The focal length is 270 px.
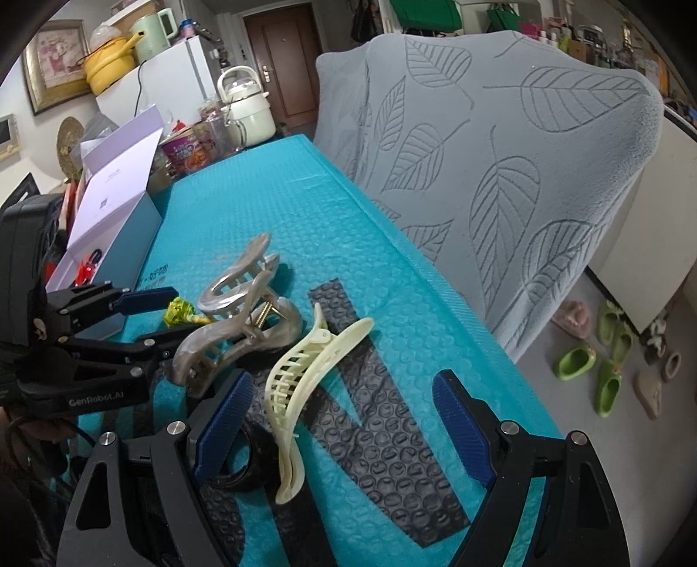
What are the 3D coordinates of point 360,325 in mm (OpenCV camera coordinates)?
(10, 15, 145)

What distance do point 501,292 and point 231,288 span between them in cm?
25.1

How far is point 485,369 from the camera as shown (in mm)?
122

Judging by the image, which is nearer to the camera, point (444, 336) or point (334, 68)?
point (444, 336)

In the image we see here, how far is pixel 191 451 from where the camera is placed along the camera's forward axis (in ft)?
0.20

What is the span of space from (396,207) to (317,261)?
218 mm

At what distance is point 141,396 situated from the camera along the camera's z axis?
101 millimetres

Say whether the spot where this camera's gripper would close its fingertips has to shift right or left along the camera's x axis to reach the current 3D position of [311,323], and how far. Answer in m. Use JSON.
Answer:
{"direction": "left", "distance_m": 0.021}

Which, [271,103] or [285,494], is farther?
[271,103]

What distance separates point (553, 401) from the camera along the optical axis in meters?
0.69

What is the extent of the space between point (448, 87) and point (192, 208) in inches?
15.21

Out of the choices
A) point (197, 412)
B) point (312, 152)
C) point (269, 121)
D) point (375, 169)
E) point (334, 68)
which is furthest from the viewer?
point (334, 68)

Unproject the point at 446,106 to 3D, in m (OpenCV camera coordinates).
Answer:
(0.131, -0.240, 0.256)

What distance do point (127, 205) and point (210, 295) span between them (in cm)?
31.8

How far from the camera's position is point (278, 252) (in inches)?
8.75

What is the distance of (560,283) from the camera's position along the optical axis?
186mm

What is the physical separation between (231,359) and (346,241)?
124mm

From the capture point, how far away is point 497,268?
0.24 meters

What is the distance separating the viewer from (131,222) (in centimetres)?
25.5

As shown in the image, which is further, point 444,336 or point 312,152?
point 312,152

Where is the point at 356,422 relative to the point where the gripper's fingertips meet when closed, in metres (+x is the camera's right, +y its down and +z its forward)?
(0.006, 0.026, -0.005)

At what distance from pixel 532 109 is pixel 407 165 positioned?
20.0 cm

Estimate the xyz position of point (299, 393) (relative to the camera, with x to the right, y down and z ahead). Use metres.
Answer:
(-0.021, 0.047, 0.125)

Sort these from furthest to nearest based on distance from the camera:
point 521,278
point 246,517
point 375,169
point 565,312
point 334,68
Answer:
1. point 565,312
2. point 334,68
3. point 375,169
4. point 521,278
5. point 246,517

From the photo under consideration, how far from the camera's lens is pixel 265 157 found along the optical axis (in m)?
0.37

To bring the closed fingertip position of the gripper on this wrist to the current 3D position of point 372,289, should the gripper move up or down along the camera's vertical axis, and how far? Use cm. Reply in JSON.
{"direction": "up", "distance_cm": 4.2}

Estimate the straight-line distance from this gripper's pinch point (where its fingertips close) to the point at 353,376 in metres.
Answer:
0.01
